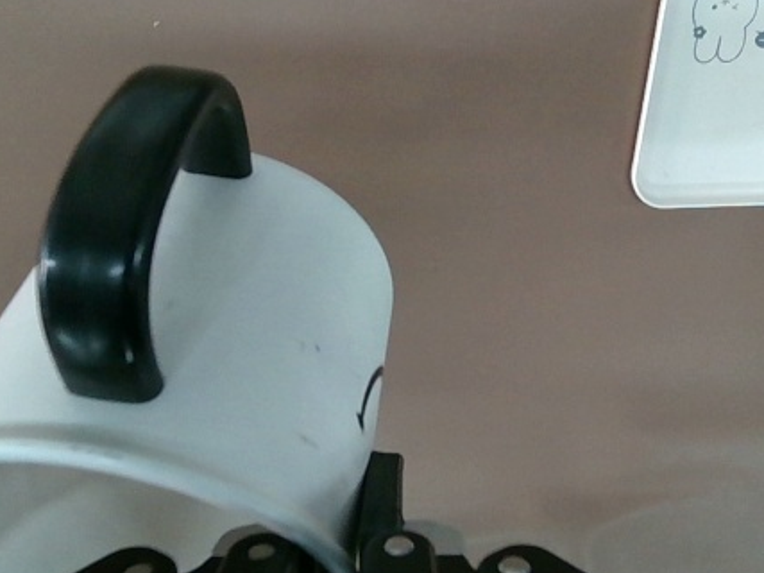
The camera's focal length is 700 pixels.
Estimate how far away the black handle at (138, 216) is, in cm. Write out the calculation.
Real size ≈ 5.6 cm
Edges: (68, 388), (199, 71)
Size in the image = √((199 - 68)² + (388 - 71)²) = 343 px
Depth = focal length × real size / size in the image = 700 × 5.6 / 343 = 11.4 cm
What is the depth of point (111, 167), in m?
0.102
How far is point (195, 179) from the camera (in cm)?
15.0
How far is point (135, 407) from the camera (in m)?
0.113
